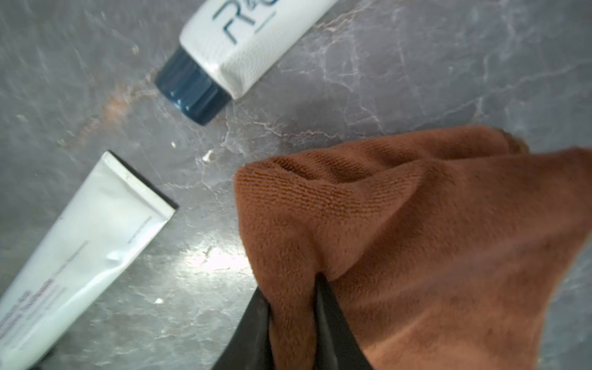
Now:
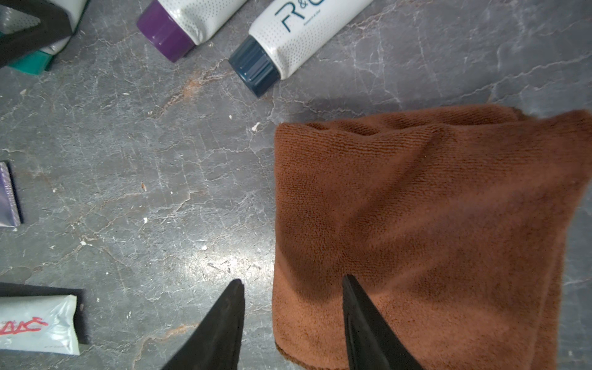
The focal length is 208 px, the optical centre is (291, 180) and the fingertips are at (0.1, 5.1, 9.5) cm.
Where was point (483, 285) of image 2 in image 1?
[476, 331]
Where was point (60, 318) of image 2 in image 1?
out of view
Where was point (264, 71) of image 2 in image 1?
[206, 95]
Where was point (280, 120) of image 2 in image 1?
[238, 147]
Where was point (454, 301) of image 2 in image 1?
[445, 350]
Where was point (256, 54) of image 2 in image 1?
[192, 74]
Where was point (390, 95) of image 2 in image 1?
[367, 113]
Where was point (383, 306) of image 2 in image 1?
[372, 362]
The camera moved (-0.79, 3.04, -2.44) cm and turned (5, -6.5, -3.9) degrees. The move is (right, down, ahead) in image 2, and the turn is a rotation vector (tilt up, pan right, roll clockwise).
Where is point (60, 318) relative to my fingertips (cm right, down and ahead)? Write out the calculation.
Match in image 1: out of view, so can't triangulate
Depth by eye: about 17.5 cm
Right of the camera: about -19.5 cm
Down from the camera: about 10.9 cm
From the fingertips = (right, down, depth) - fingertips = (-19.5, 10.9, 17.5) - (0.1, 5.1, 9.5) = (-19.6, 5.8, 8.0) cm
If I closed now, would that point be between the fingertips? no
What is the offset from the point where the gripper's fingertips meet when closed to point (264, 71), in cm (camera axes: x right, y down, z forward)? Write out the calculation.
Match in image 1: (206, 95)
Lens distortion: small
Corrected for the turn = (206, 95) rotated by (-5, 6.5, 3.9) degrees = (239, 114)
Disparity in y = 114 - 71 = 43 px
Pixels from centre = 114 - 180 = -66 px
Depth = (focal length * move down - pixels from centre * move ahead) / disparity = (208 * 3.04 - (-66) * (-2.44)) / 43 = (632.32 - 161.04) / 43 = 471.28 / 43 = 11.0 cm
Right of the camera: about -1.4 cm
Down from the camera: about -5.4 cm
From the fingertips = (right, down, depth) - fingertips = (-1.4, -5.4, 11.0) - (0.1, 5.1, 9.5) = (-1.5, -10.5, 1.5) cm
If I closed now, would that point be between the fingertips? no
